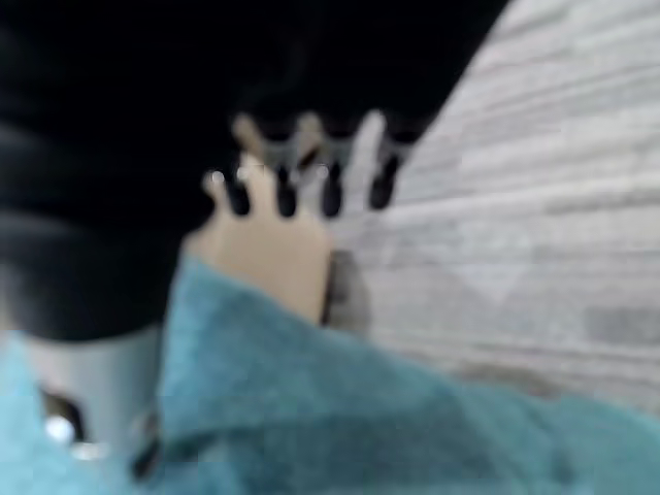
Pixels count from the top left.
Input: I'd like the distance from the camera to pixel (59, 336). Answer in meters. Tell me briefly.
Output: Estimated at 0.094 m.
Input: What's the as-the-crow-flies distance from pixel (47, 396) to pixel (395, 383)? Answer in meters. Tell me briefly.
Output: Approximately 0.158 m.
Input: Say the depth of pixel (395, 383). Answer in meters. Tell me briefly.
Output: Maybe 0.186 m.
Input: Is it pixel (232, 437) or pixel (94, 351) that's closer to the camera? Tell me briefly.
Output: Should be pixel (94, 351).
